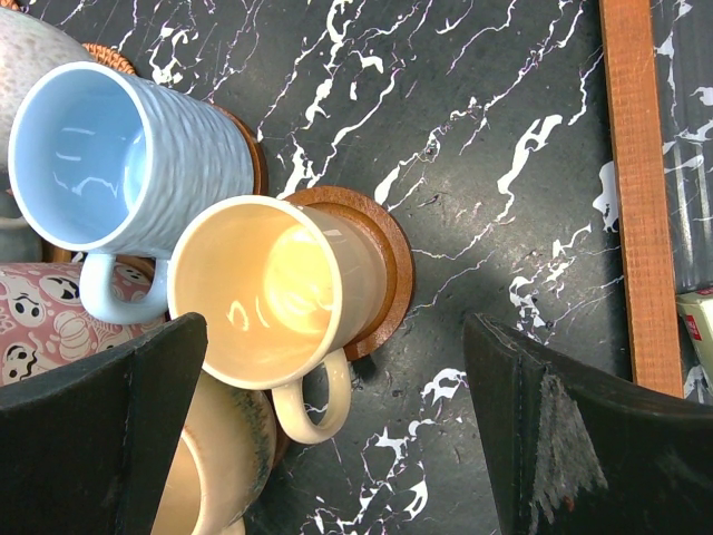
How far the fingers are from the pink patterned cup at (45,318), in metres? Approximately 0.159 m
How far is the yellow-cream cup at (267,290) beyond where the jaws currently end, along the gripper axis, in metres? Approximately 0.055 m
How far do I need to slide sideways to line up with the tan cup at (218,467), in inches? 2.3 in left
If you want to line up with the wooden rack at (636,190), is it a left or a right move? Right
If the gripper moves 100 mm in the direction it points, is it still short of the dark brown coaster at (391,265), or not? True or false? False
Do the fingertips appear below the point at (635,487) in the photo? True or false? False
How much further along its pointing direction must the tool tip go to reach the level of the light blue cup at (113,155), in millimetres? Approximately 142 mm
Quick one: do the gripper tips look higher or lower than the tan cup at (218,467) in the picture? Higher
